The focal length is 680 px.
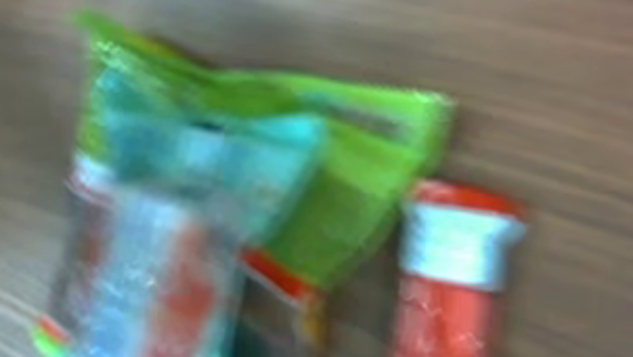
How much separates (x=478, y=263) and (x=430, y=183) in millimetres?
31

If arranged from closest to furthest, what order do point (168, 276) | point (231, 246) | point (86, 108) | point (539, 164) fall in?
point (168, 276) → point (231, 246) → point (539, 164) → point (86, 108)

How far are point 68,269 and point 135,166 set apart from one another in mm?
84

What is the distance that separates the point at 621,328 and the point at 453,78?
9.8 centimetres

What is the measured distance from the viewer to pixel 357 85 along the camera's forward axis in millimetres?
229

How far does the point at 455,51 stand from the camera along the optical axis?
23.9cm

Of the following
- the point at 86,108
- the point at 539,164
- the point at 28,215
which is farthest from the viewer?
the point at 28,215

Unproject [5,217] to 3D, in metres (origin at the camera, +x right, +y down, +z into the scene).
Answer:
(-0.158, 0.019, 0.326)

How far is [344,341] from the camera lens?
26.7cm

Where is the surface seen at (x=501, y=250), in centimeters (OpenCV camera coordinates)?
(6.2, 2.5, 24.2)

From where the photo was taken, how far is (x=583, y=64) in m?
0.227

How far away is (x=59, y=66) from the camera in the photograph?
301mm

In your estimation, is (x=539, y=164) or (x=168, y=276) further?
(x=539, y=164)

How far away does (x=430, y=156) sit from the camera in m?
0.246

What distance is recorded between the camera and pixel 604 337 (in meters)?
0.234

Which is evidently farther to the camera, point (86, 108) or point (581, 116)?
point (86, 108)

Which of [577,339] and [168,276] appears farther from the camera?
[577,339]

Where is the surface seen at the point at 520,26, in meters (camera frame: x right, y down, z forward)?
(0.064, -0.048, 0.232)

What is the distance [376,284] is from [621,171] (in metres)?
0.089

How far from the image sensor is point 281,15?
260mm

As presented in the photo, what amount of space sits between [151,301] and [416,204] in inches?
3.84

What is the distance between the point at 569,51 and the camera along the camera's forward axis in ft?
0.747

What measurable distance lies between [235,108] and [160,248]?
77 mm
